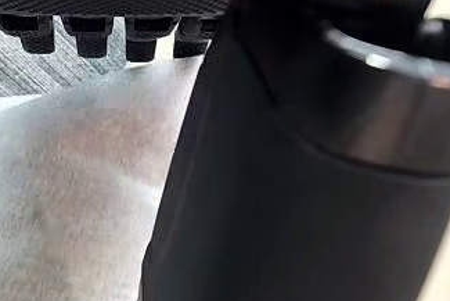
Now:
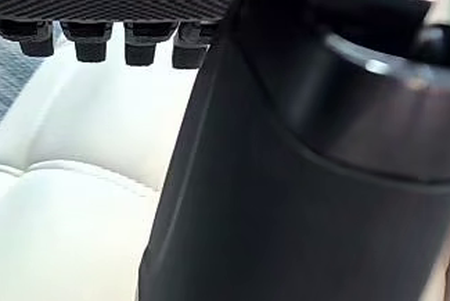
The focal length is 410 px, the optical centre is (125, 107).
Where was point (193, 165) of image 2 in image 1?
on the gripper
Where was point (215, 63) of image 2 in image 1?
on the gripper
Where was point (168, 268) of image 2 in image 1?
on the gripper
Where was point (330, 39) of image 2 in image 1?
on the gripper
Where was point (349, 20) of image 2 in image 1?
on the gripper
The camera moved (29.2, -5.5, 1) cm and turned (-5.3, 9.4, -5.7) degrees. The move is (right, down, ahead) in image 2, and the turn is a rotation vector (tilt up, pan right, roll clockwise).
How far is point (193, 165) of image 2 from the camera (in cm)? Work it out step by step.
Match in image 1: it moves with the camera, so can't triangulate
Depth by eye ≈ 6.4 cm
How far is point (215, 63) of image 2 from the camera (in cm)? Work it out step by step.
Match in image 1: it moves with the camera, so can't triangulate
Depth by eye ≈ 6.2 cm
